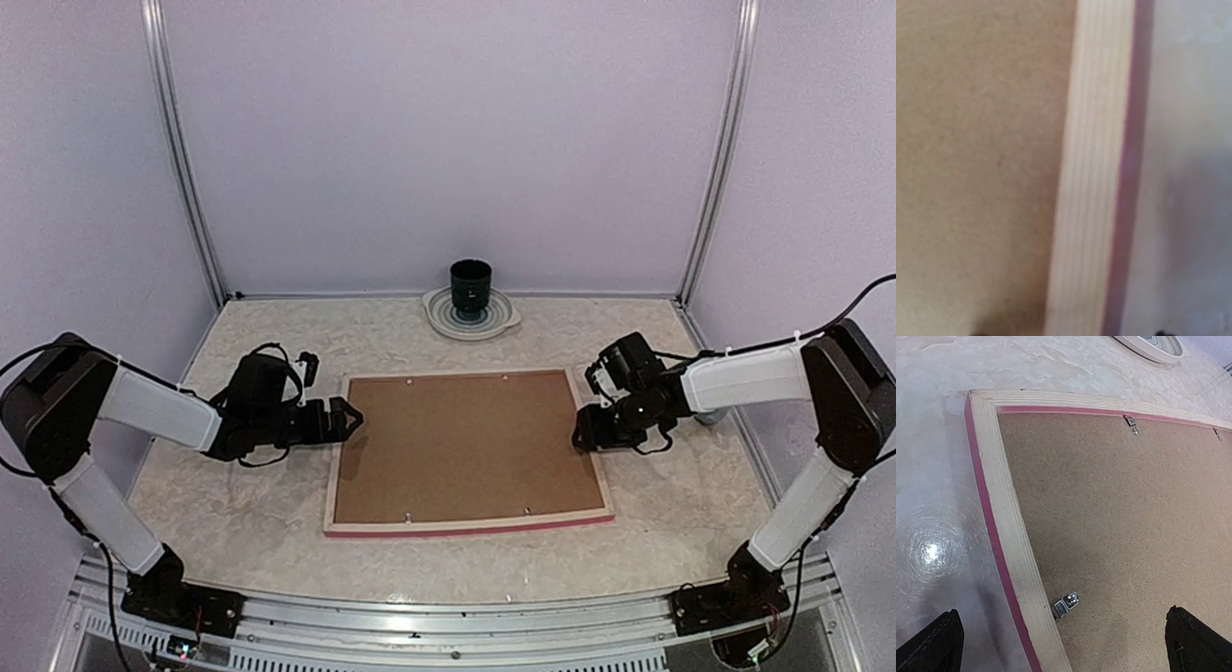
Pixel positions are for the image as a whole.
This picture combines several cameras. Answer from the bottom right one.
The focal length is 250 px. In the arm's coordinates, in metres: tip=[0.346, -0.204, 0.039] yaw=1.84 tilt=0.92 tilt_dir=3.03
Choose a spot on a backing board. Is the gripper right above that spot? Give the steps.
Backing board: pixel (1137, 517)
Where the gripper would land: (1049, 623)
Error right in the image ≈ 0.067 m
Error up in the image ≈ 0.061 m
Image right, in the arm's axes = (cos(yaw), sin(yaw)) = (cos(1.84), sin(1.84)) = (-0.266, 0.964)
Image up, in the arm's axes = (-sin(yaw), cos(yaw)) = (-0.964, -0.266)
Move = error right × image right + error up × image up = 0.067 × (-0.266, 0.964) + 0.061 × (-0.964, -0.266) = (-0.077, 0.048) m
Target = tip + move = (0.346, -0.204) + (-0.077, 0.048) = (0.269, -0.156) m
Length of the move = √((-0.077)² + 0.048²) = 0.091 m
Lined up (within 0.02 m)? 0.091 ≥ 0.02, so no
